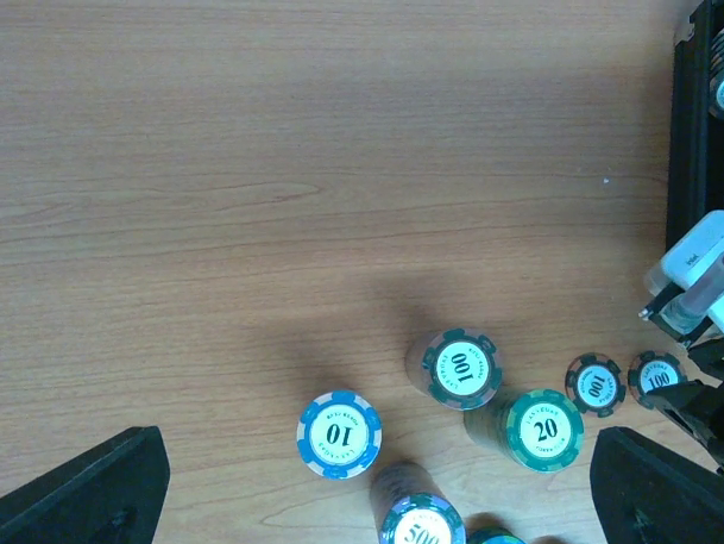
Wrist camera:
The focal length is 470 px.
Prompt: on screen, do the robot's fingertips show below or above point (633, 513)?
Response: above

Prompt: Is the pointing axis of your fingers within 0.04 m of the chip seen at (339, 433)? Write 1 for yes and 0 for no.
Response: 0

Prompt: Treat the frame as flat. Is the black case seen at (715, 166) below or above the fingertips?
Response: above

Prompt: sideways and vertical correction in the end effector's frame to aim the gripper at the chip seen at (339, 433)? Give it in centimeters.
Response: left: 1.9 cm, then down: 8.2 cm

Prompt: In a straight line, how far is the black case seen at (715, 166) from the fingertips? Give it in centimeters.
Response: approx. 34.7 cm

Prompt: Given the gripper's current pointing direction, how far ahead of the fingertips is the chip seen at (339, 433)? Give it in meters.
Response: approx. 0.097 m

